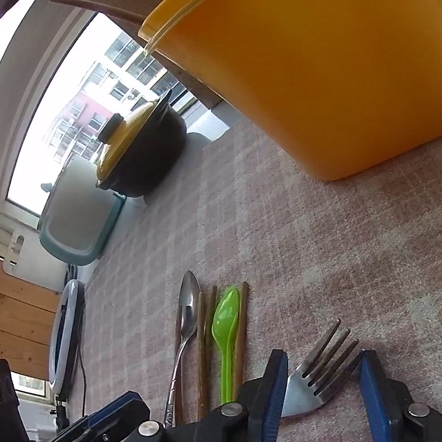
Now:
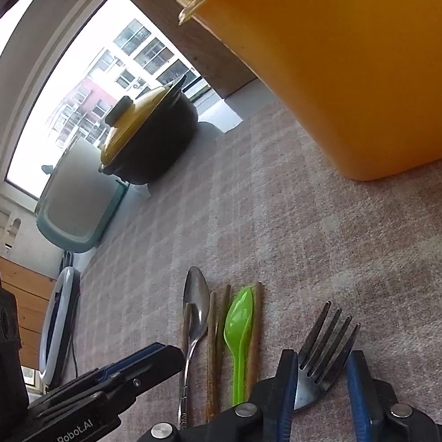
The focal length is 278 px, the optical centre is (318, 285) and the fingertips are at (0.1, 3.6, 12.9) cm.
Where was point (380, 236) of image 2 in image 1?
[345, 232]
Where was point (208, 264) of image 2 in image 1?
[197, 268]
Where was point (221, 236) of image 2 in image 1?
[208, 241]
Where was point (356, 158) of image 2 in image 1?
[321, 162]
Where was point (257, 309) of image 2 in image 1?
[243, 307]
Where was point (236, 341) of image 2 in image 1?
[224, 337]
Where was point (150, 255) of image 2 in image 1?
[147, 263]
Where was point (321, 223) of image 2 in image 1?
[294, 223]
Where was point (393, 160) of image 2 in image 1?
[355, 159]
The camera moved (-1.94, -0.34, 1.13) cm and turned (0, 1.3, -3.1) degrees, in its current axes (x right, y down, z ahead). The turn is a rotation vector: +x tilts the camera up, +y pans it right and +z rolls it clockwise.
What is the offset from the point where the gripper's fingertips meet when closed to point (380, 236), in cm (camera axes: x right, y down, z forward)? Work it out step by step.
Same point in image 1: (345, 232)
Lens distortion: small
With the camera's turn undone = (345, 232) rotated by (0, -1.3, 3.1) degrees = (341, 233)
Disparity in x = 341 - 380 = -39 px
Pixels from centre = 341 - 318 = 23 px
Depth = (focal length * move right - pixels from centre * move ahead) / disparity = (278 * (-1.94) - 23 * 1.13) / (-39) = (-539.32 - 25.99) / (-39) = -565.31 / (-39) = 14.5 cm
Right of the camera = (x - centre x) * depth / focal length = (380 - 318) * 14.5 / 278 = 3.2 cm
Down from the camera = (y - centre y) * depth / focal length = (236 - 285) * 14.5 / 278 = -2.6 cm
Offset = (right, down, depth) - fingertips = (3.2, -2.6, 14.5) - (0.1, 3.6, 12.9) = (3.1, -6.2, 1.6) cm
Between the fingers? no
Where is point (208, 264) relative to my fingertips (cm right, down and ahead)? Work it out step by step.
Same point in image 1: (197, 268)
Lens distortion: too large to triangulate
Depth: about 19.9 cm
Right of the camera: about -8.3 cm
Down from the camera: about -1.6 cm
Offset = (right, down, depth) - fingertips = (-8.3, -1.6, 19.9) - (0.1, 3.6, 12.9) = (-8.4, -5.2, 7.0) cm
Between the fingers? no
